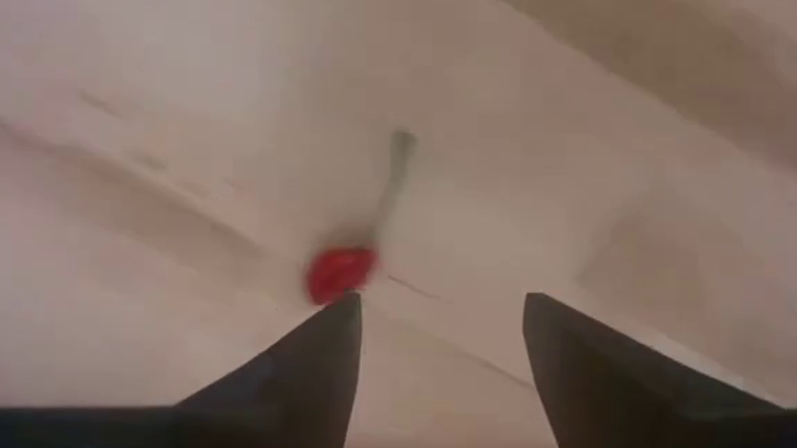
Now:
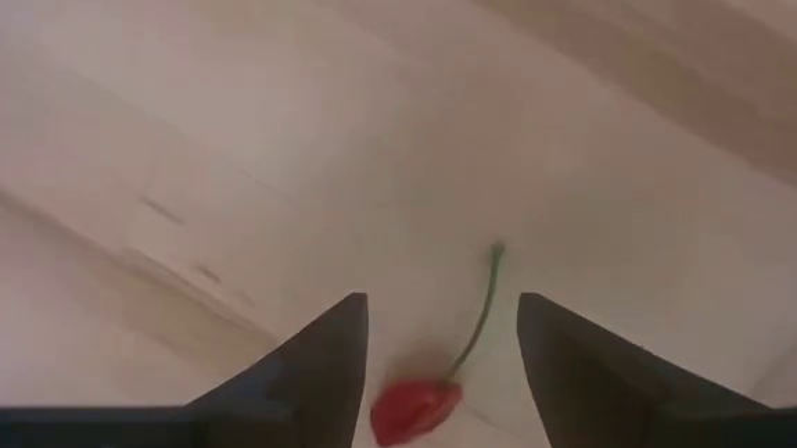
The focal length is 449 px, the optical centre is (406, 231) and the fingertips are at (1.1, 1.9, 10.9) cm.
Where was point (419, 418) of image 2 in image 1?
[341, 275]
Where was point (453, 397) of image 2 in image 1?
[369, 258]
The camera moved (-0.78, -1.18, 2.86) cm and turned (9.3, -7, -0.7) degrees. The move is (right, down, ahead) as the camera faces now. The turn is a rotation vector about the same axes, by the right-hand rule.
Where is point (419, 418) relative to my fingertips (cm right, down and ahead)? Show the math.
In image 1: (341, 275)
Lens distortion: small
Without the rotation = (341, 275) rotated by (-9.3, 7, 0.7) degrees = (394, 349)
Disparity in y = 349 − 418 = -69 px
Pixels from centre = 349 − 231 = 118 px
Depth = (focal length × move down − pixels from centre × move ahead) / disparity = (449 × (-1.18) − 118 × 2.86) / (-69) = (-529.82 − 337.48) / (-69) = -867.3 / (-69) = 12.6 cm
Right of the camera = (x − centre x) × depth / focal length = (419 − 406) × 12.6 / 449 = 0.4 cm
Down from the camera = (y − centre y) × depth / focal length = (418 − 231) × 12.6 / 449 = 5.2 cm
From the fingertips = (right, down, depth) − fingertips = (0.4, 5.2, 12.6) − (1.1, 1.9, 10.9) = (-0.7, 3.3, 1.7) cm
Is that point where the fingertips would close? no
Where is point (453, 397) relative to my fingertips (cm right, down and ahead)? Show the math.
In image 1: (369, 258)
Lens distortion: small
Without the rotation = (369, 258) rotated by (-9.3, 7, 0.7) degrees = (423, 332)
Disparity in y = 332 − 397 = -65 px
Pixels from centre = 332 − 231 = 101 px
Depth = (focal length × move down − pixels from centre × move ahead) / disparity = (449 × (-1.18) − 101 × 2.86) / (-65) = (-529.82 − 288.86) / (-65) = -818.68 / (-65) = 12.6 cm
Right of the camera = (x − centre x) × depth / focal length = (453 − 406) × 12.6 / 449 = 1.3 cm
Down from the camera = (y − centre y) × depth / focal length = (397 − 231) × 12.6 / 449 = 4.7 cm
From the fingertips = (right, down, depth) − fingertips = (1.3, 4.7, 12.6) − (1.1, 1.9, 10.9) = (0.2, 2.8, 1.7) cm
Is that point where the fingertips would close? no
